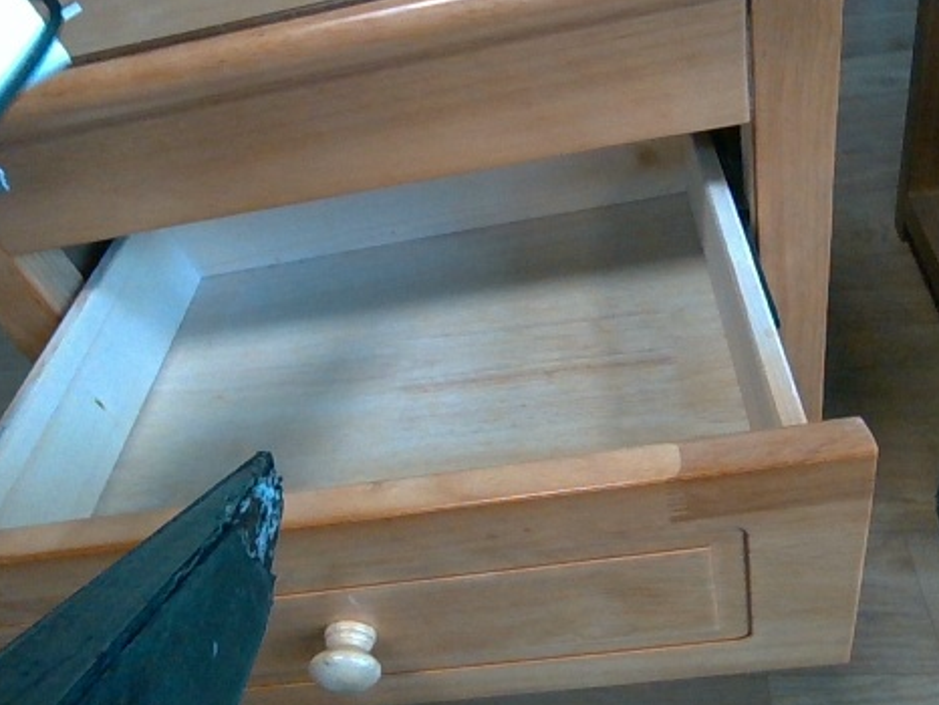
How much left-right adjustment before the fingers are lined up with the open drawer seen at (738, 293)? About 7.8 cm to the right, I think.
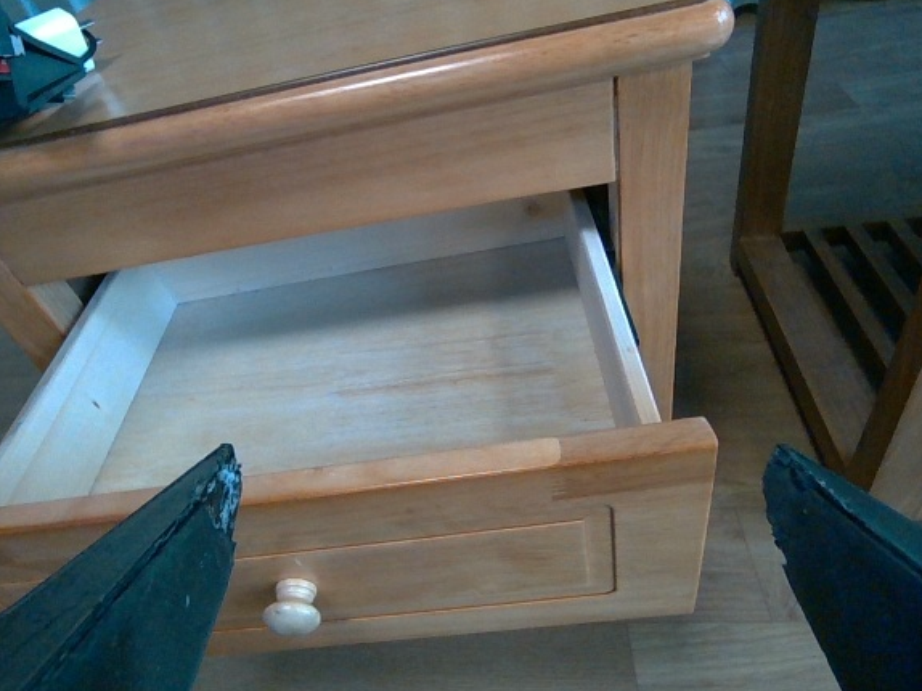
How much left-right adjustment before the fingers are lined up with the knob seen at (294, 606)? About 6.9 cm to the left, I think.
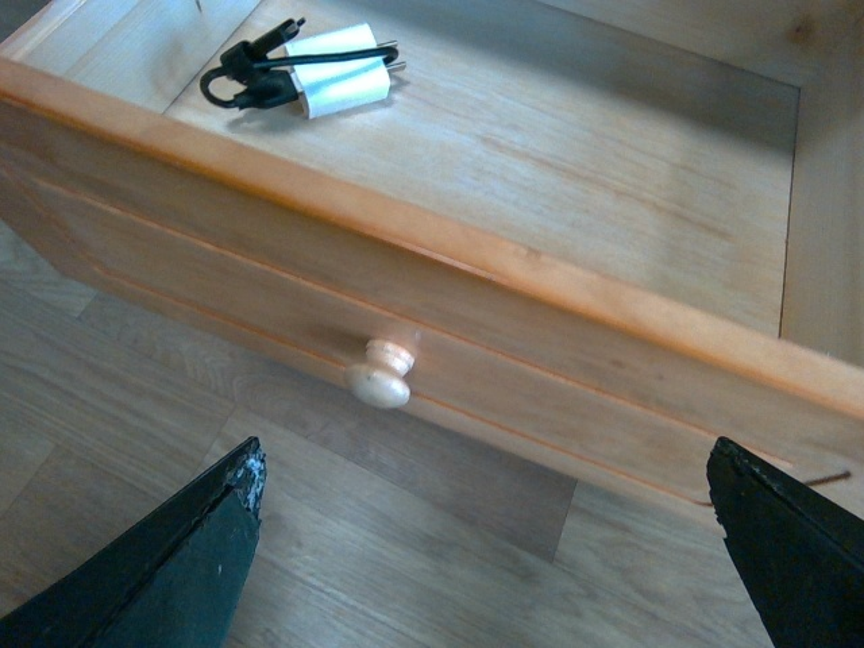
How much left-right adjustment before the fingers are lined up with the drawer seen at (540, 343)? About 2.2 cm to the right, I think.
